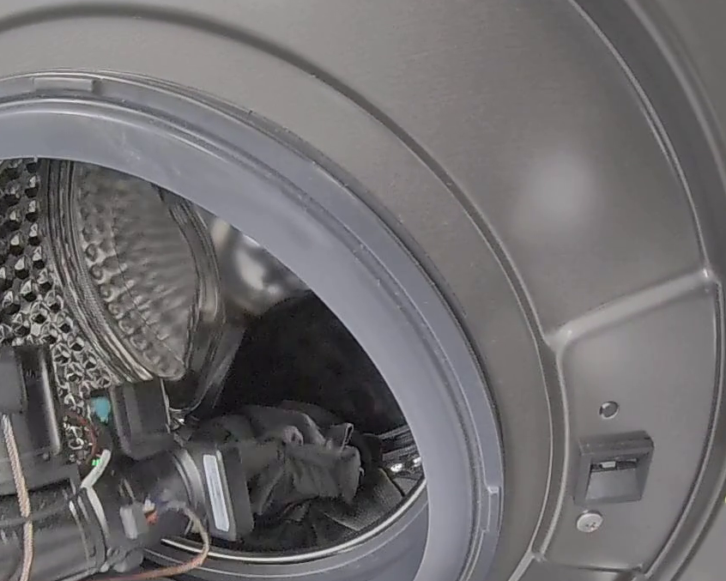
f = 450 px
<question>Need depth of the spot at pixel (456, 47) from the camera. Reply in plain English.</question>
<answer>The z-distance from the camera to the spot at pixel (456, 47) is 8.8cm.</answer>
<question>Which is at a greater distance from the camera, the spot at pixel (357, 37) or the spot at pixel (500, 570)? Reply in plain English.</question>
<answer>Comparing the spot at pixel (500, 570) and the spot at pixel (357, 37), the more distant object is the spot at pixel (500, 570).</answer>
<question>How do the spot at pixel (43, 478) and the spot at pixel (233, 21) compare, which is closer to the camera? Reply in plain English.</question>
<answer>Looking at the spot at pixel (43, 478) and the spot at pixel (233, 21), the camera sits closer to the spot at pixel (233, 21).</answer>
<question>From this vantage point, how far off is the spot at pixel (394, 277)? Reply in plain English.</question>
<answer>The spot at pixel (394, 277) lies at roughly 10.5cm from the camera.</answer>
